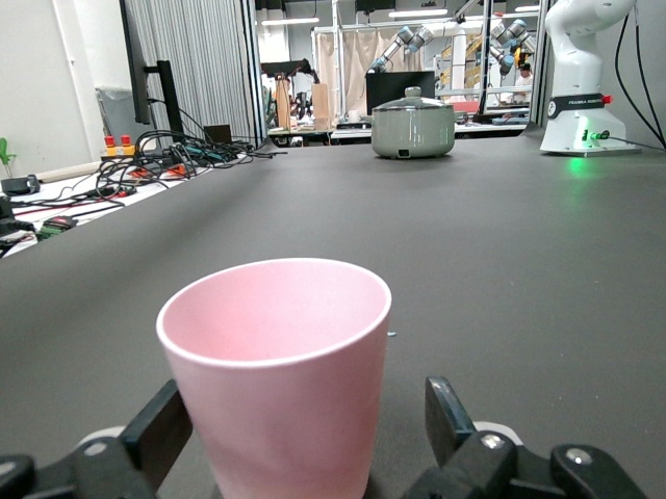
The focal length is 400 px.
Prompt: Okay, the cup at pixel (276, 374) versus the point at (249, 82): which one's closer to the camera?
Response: the cup at pixel (276, 374)

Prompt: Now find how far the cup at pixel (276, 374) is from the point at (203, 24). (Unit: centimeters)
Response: approximately 310.5 cm

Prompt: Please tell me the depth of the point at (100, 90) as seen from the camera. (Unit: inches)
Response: approximately 91.5 in

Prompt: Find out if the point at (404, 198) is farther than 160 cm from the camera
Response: no

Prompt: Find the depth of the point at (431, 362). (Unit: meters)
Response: approximately 0.233 m

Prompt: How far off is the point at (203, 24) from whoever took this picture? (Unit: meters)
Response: approximately 2.646 m

